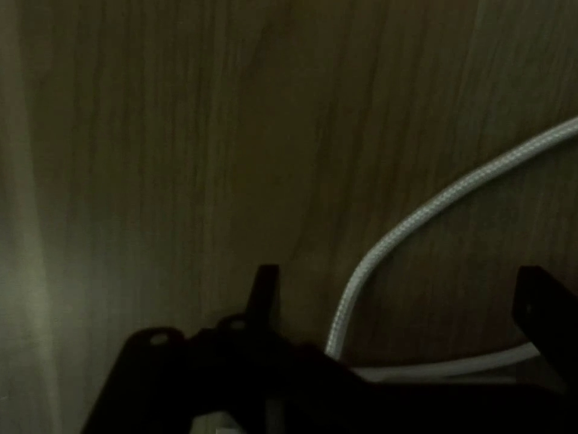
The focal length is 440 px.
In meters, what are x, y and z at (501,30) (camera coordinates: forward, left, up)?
(0.150, -0.074, 0.065)

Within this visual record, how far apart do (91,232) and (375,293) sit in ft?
0.388

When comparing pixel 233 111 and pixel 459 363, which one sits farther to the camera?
pixel 459 363

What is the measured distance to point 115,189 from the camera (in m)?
0.175

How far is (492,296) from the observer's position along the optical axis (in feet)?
0.606

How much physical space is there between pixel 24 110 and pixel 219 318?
0.109 meters

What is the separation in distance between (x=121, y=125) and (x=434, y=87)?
0.376ft

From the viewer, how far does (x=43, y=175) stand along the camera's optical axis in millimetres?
174

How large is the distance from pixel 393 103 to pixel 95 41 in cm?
10.6

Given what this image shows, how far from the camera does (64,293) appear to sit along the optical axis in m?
0.191

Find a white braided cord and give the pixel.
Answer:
[457,189]

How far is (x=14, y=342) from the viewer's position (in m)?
0.200

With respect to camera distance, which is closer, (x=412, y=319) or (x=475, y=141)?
(x=475, y=141)

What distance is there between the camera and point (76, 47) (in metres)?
0.157

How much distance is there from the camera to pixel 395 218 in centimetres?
17.4

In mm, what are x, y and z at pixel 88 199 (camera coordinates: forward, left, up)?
(176, 77, 7)

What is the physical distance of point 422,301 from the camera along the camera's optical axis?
18.7 cm

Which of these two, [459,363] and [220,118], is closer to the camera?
[220,118]
